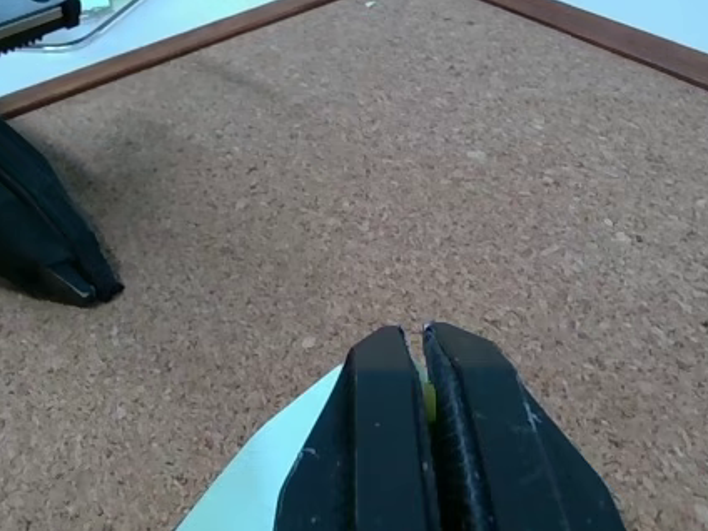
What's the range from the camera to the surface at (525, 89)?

About 0.231 m.

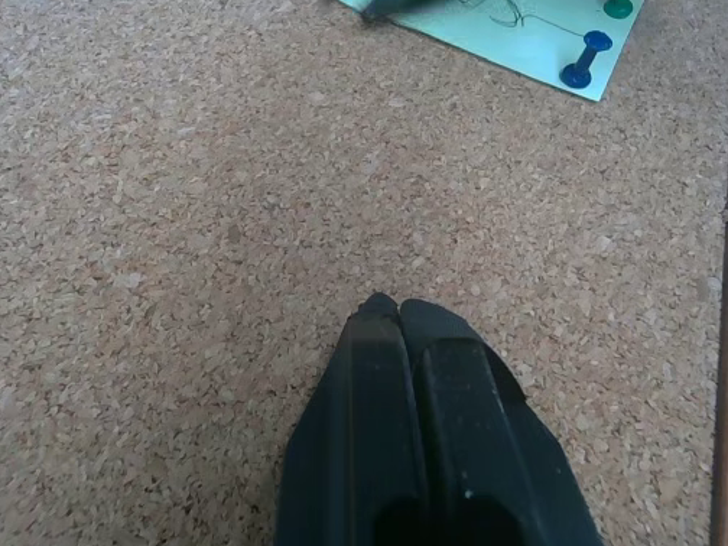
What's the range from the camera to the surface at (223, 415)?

About 0.096 m.

